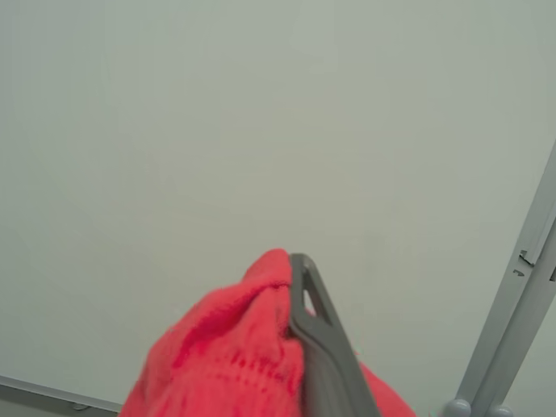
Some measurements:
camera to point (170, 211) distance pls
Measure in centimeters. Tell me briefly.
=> The camera is separated from point (170, 211) by 58.7 cm.
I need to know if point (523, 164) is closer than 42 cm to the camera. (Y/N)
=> N.
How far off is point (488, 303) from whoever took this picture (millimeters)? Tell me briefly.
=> In this image, the depth of point (488, 303) is roughly 583 mm.
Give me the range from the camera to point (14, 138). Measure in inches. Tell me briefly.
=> From the viewpoint of this photo, point (14, 138) is 22.7 in away.
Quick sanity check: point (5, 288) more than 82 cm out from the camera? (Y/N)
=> N.
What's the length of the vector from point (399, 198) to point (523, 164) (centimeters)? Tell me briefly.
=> Point (399, 198) and point (523, 164) are 16.7 cm apart.
